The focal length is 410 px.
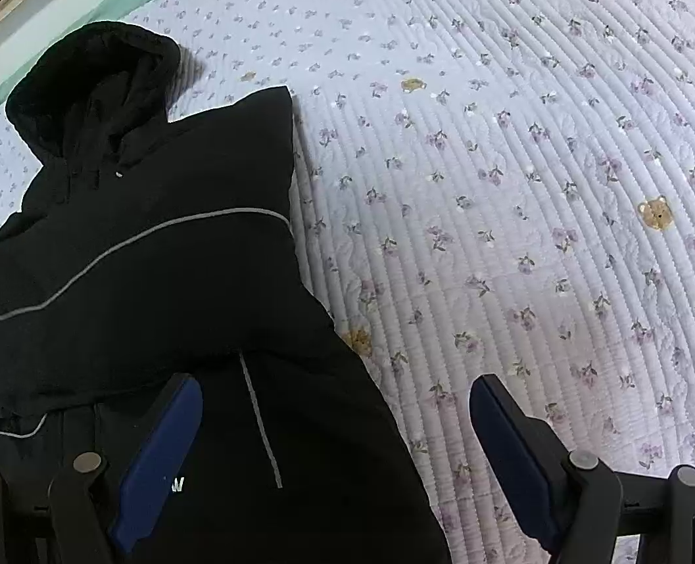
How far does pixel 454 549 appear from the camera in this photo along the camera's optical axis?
18.7 cm

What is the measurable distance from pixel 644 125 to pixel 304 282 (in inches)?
9.69

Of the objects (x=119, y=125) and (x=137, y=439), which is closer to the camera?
(x=137, y=439)

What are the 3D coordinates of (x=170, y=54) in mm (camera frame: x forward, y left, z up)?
(398, 208, 269)

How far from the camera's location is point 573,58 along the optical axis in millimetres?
225

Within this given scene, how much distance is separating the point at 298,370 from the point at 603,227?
20.1 cm

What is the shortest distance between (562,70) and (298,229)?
0.226 meters

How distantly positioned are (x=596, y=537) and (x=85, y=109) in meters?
0.643

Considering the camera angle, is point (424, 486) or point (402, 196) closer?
point (424, 486)

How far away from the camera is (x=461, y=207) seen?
0.263 meters

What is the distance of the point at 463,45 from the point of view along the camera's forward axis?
0.295 metres

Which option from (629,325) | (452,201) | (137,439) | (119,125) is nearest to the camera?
(137,439)

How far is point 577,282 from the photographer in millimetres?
215

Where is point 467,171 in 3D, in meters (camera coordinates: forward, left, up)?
(0.269, -0.083, 0.076)

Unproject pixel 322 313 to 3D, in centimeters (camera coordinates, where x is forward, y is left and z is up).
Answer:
(23.7, 1.4, -1.8)

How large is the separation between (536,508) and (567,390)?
0.154 meters

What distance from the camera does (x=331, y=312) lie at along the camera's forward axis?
262 millimetres

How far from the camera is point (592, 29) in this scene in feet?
0.690

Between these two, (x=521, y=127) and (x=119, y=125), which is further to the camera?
(x=119, y=125)

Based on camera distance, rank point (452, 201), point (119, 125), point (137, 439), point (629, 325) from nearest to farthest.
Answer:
point (137, 439)
point (629, 325)
point (452, 201)
point (119, 125)

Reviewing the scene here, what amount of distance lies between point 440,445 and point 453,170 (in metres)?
0.180

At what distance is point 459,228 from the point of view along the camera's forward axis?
0.258m

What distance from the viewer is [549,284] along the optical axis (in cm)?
22.3
